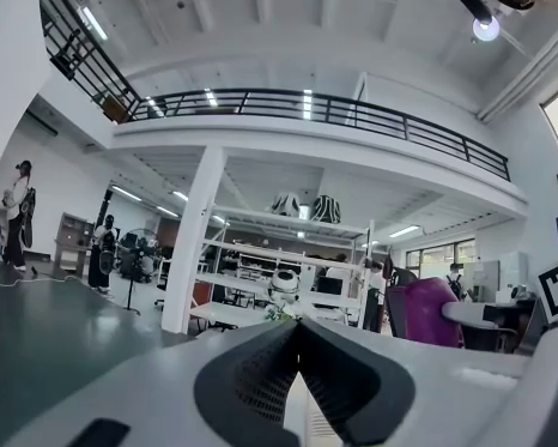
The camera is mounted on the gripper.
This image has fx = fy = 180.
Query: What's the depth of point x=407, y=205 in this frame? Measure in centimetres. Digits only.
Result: 304.5
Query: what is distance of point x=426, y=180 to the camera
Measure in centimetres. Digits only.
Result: 181.9
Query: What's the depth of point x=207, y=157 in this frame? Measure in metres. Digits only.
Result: 2.235
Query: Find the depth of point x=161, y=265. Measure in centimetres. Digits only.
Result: 429.4
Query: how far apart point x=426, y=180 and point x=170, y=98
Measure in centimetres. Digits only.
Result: 468.7
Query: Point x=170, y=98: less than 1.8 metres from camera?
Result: no
